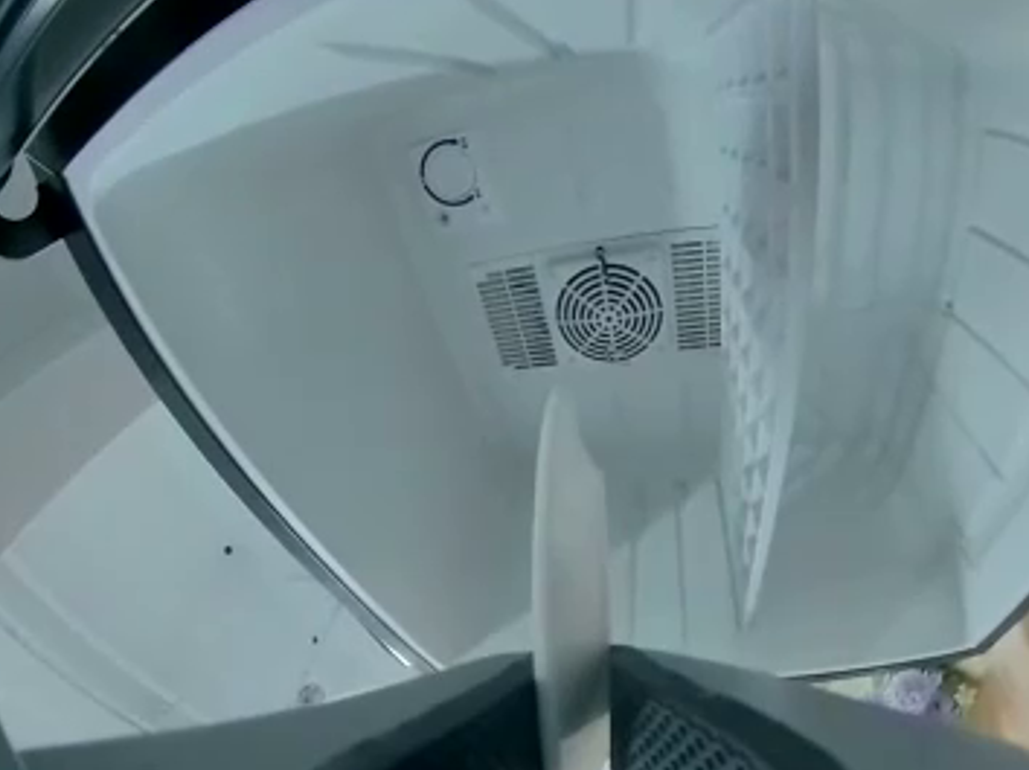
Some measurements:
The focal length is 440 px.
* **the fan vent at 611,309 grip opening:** 3.0 in
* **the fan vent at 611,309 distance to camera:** 12.5 in
